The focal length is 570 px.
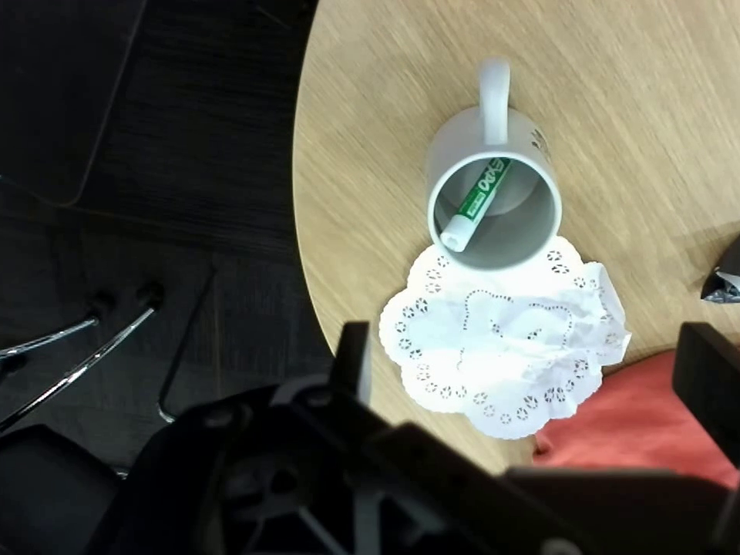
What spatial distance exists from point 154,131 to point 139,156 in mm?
77

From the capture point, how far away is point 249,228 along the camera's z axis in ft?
4.53

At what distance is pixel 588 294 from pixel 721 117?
16.8 cm

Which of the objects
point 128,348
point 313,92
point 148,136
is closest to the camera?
point 313,92

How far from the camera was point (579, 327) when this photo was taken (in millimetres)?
487

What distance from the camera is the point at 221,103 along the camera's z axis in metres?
1.23

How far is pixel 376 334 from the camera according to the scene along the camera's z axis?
0.55 meters

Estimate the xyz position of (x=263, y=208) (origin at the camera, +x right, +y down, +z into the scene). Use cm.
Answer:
(-24.7, -16.1, 134.7)

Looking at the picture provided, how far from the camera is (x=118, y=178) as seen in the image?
1.36 m

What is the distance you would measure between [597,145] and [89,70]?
0.36 metres

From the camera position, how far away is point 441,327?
0.52 m

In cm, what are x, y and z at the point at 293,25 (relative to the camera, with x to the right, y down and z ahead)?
(-14.9, -49.6, 113.0)

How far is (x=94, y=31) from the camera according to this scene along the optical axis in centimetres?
36.3

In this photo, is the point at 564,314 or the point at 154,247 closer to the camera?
the point at 564,314

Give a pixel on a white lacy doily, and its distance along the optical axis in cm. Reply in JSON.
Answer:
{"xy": [502, 347], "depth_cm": 51.3}

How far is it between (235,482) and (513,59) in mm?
386

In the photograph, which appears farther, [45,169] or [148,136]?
[148,136]

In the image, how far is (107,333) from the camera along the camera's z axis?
160.6 centimetres
